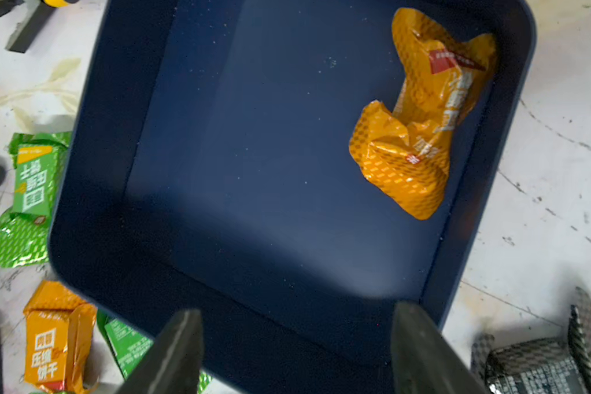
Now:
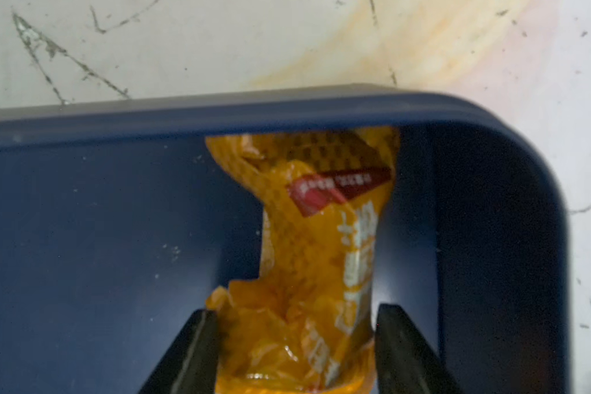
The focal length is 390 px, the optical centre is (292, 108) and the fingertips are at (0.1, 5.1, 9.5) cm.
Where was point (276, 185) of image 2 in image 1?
[423, 49]
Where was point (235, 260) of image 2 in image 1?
[382, 96]
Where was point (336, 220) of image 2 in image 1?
[448, 78]
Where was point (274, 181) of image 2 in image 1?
[423, 47]
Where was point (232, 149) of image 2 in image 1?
[406, 22]
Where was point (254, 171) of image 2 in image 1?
[414, 38]
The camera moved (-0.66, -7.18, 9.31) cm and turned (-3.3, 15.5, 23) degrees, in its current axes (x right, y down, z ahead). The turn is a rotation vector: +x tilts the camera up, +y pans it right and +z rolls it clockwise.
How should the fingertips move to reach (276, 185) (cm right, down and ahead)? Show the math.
Match in image 1: (423, 49)
Lens distortion: small
Without the rotation = (423, 49) rotated by (3.3, -15.5, -23) degrees = (280, 4)
Shift in y = 4 − 185 = -181 px
Pixels from centre = 4 − 108 = -104 px
Depth = (focal length × move down − pixels from centre × move ahead) ÷ shift = (390 × (-7.18) − (-104) × 9.31) ÷ (-181) = (-2800.2 − (-968.24)) ÷ (-181) = -1831.96 ÷ (-181) = 10.1 cm
Right of the camera = (x − centre x) × depth ÷ focal length = (276 − 292) × 10.1 ÷ 390 = -0.4 cm
Down from the camera = (y − centre y) × depth ÷ focal length = (185 − 108) × 10.1 ÷ 390 = 2.0 cm
From the fingertips = (right, down, depth) − fingertips = (-0.4, 2.0, 10.1) − (0.1, 5.1, 9.5) = (-0.5, -3.1, 0.6) cm
Would the fingertips close on that exact spot? no
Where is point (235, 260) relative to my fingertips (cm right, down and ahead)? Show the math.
Match in image 1: (382, 96)
Lens distortion: small
Without the rotation = (382, 96) rotated by (3.3, -15.5, -23) degrees = (262, 62)
Shift in y = 62 − 260 = -198 px
Pixels from centre = 62 − 108 = -46 px
Depth = (focal length × move down − pixels from centre × move ahead) ÷ shift = (390 × (-7.18) − (-46) × 9.31) ÷ (-198) = (-2800.2 − (-428.26)) ÷ (-198) = -2371.94 ÷ (-198) = 12.0 cm
Right of the camera ≈ -1.7 cm
Down from the camera ≈ 4.4 cm
From the fingertips = (right, down, depth) − fingertips = (-1.7, 4.4, 12.0) − (0.1, 5.1, 9.5) = (-1.8, -0.7, 2.5) cm
Would the fingertips close on that exact spot? no
